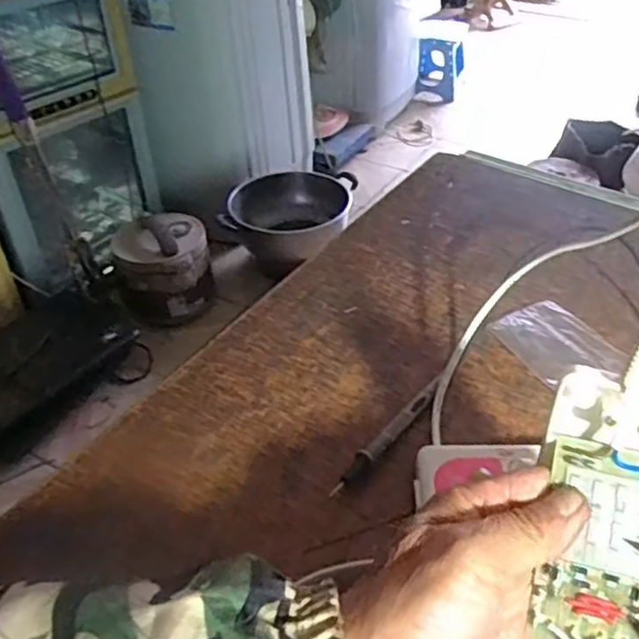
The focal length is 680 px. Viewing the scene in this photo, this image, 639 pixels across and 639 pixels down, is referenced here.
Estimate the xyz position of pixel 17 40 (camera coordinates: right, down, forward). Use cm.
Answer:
(-66.9, -62.2, 152.4)

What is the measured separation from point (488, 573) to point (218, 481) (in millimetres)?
195

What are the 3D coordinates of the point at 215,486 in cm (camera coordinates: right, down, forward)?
(-5.9, 9.6, 40.7)

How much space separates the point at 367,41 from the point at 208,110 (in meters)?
0.810

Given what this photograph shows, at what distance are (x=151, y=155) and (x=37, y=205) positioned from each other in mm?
315

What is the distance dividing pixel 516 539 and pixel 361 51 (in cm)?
222.9

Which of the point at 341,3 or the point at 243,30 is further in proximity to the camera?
the point at 341,3

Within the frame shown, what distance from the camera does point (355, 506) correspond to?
39.0cm

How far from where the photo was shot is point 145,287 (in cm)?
156.4

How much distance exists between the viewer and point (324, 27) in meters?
2.136

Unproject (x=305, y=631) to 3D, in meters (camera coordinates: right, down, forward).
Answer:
(-0.004, 0.114, 0.259)

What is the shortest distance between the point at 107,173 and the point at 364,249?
1.456 m

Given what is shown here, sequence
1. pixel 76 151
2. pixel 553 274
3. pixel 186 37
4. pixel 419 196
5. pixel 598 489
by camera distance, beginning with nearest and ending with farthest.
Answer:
1. pixel 598 489
2. pixel 553 274
3. pixel 419 196
4. pixel 186 37
5. pixel 76 151

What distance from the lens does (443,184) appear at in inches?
25.58

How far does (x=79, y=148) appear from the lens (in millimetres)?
1772

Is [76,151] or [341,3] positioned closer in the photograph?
[76,151]

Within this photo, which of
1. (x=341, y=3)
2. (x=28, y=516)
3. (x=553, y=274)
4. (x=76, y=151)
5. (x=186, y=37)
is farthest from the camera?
(x=341, y=3)

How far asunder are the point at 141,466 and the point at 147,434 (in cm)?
2.3

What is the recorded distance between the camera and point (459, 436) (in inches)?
16.71

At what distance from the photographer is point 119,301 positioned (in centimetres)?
168.6

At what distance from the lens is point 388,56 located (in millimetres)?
2364

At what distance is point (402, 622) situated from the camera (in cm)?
25.2

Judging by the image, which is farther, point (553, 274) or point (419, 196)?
point (419, 196)
